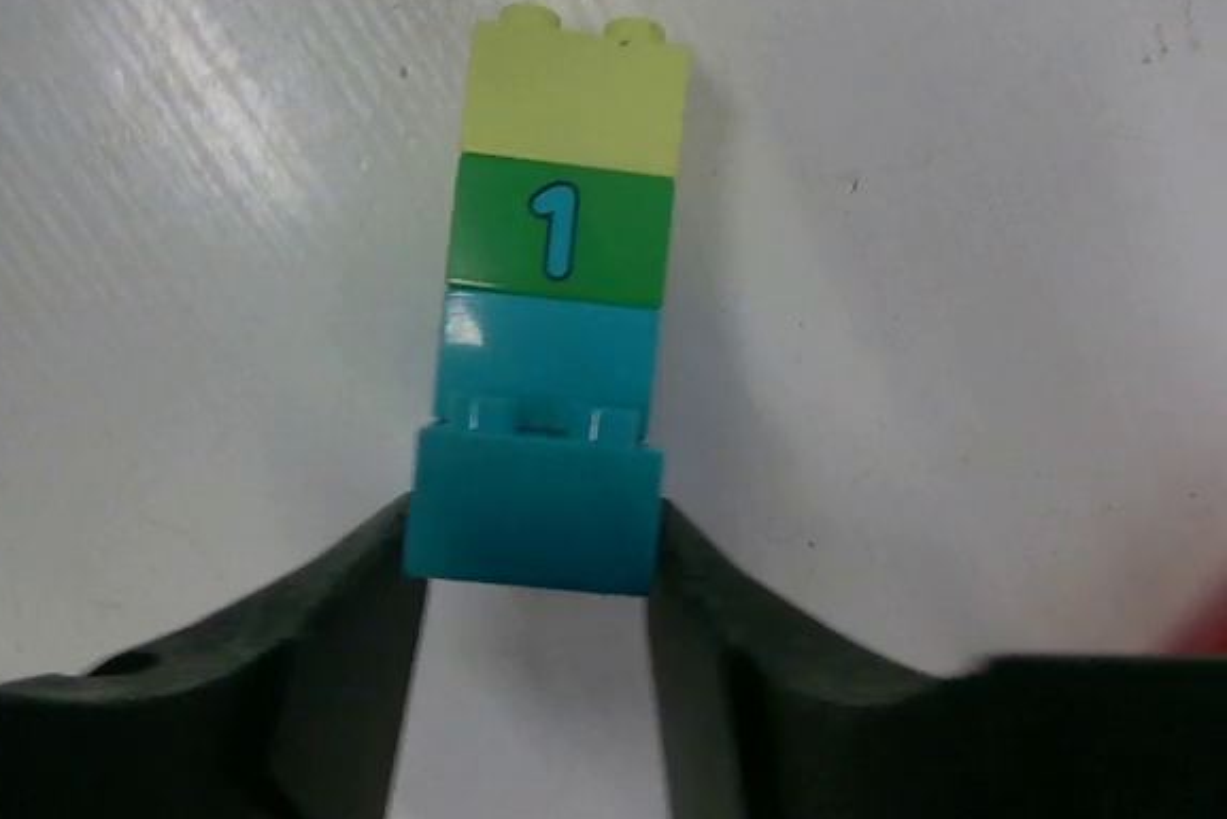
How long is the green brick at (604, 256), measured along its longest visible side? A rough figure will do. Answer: roughly 0.03 meters
